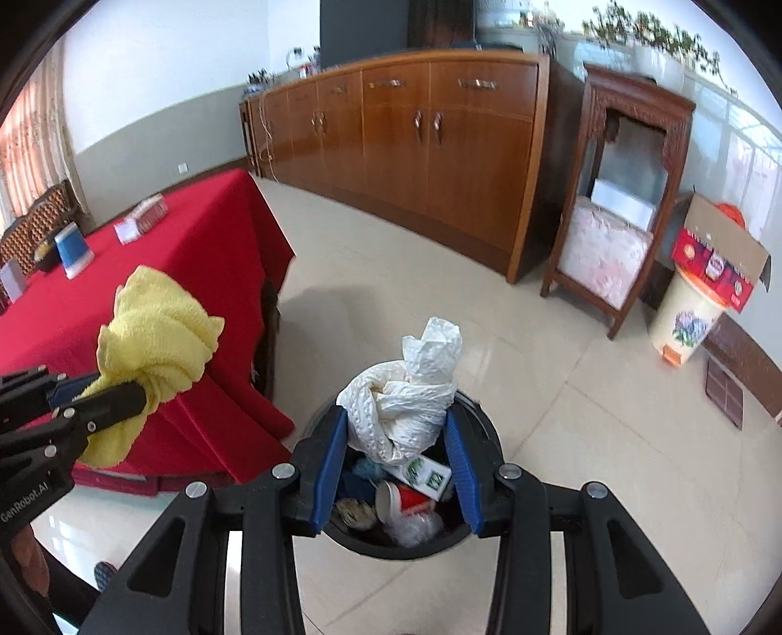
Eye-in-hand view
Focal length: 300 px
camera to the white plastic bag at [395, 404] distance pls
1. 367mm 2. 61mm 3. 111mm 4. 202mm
3

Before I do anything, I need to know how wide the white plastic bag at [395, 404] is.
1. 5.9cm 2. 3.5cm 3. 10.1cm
2

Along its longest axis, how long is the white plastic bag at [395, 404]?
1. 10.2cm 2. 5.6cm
2

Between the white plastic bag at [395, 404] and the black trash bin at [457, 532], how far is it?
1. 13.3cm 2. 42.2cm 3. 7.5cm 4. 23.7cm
4

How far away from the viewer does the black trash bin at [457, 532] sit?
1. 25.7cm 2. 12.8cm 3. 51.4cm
1

